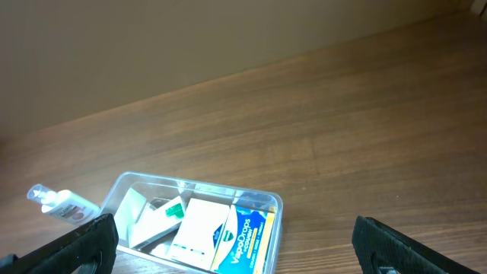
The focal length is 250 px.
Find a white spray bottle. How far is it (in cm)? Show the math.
Location: (65, 205)
Opposite edges: (57, 218), (68, 190)
Apparent size = sqrt((68 - 57)**2 + (218 - 190)**2) = 30 px
Physical size ~ 6.3 cm
Depth = focal length * physical size / apparent size = 250 * 6.3 / 30 = 52.5 cm
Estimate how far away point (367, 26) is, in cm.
66.0
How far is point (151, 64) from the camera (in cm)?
68.9
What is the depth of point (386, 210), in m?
0.404
